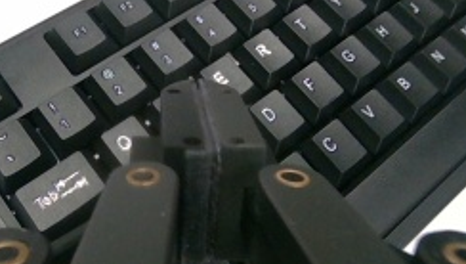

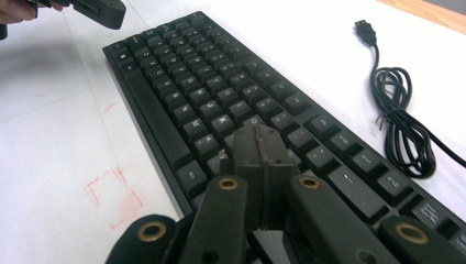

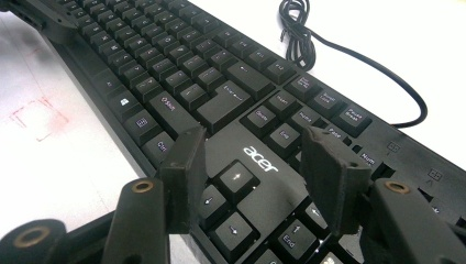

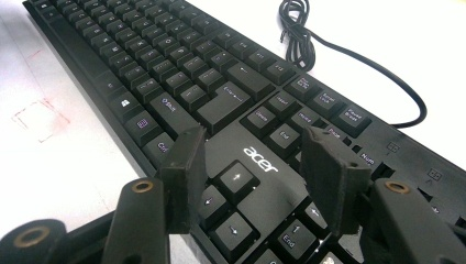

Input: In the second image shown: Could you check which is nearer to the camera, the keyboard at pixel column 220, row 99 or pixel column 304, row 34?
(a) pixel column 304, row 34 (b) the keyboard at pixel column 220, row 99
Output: b
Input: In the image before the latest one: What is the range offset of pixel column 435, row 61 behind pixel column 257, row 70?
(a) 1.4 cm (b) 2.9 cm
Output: b
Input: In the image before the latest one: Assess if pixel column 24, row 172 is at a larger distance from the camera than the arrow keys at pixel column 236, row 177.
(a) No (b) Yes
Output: b
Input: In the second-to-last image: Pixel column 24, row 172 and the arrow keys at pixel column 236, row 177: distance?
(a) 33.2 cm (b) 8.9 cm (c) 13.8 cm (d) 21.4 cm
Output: c
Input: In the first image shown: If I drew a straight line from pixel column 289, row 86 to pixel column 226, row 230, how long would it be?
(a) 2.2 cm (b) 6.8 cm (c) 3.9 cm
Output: b
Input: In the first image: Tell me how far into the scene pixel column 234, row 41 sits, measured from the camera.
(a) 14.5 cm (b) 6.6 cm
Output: a
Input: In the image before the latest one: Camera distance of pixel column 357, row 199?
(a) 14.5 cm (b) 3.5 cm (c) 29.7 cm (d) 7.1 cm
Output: d
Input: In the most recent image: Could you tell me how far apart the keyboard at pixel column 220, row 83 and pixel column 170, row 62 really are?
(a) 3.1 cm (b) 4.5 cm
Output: b
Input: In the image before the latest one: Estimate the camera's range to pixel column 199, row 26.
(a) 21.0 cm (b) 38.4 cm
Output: a
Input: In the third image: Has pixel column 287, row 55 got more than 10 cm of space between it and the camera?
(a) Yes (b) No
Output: a
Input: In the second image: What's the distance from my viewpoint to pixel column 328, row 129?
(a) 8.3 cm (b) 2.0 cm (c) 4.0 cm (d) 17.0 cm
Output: d
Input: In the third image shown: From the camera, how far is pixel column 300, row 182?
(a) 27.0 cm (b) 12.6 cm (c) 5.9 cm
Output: b
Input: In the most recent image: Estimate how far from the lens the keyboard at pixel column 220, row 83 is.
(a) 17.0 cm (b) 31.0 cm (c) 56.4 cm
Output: a
